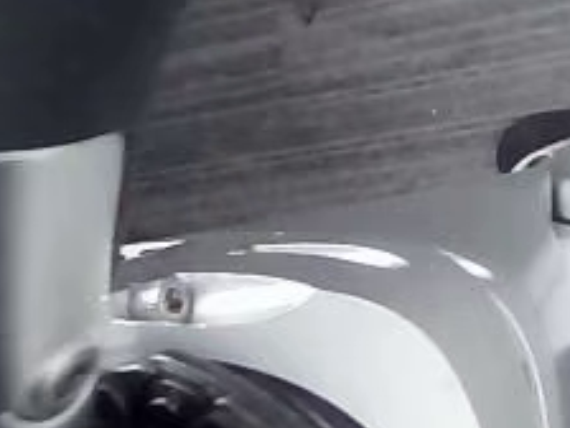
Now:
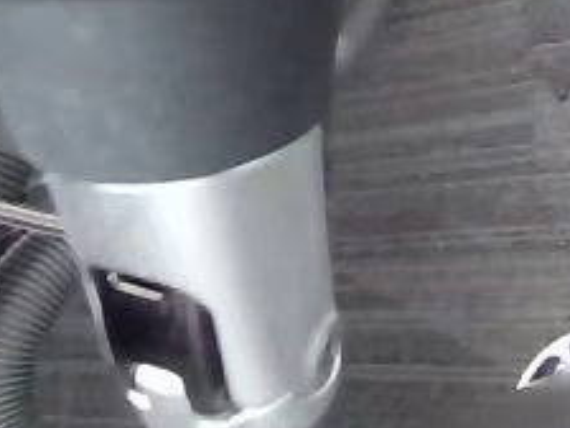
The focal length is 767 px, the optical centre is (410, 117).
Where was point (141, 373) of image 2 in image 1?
on the gripper
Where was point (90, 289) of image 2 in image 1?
on the gripper
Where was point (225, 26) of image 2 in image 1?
on the gripper
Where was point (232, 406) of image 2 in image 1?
on the gripper
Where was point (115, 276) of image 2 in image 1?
on the gripper
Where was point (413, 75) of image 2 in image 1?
out of view
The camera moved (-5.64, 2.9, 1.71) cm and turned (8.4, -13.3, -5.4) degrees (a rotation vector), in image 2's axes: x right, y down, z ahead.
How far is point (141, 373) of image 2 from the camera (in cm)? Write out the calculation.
Match in image 1: it moves with the camera, so can't triangulate
Depth by eye ~ 6.5 cm
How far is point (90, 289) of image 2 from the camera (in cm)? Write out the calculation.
Match in image 1: it moves with the camera, so can't triangulate
Depth by eye ~ 6.4 cm
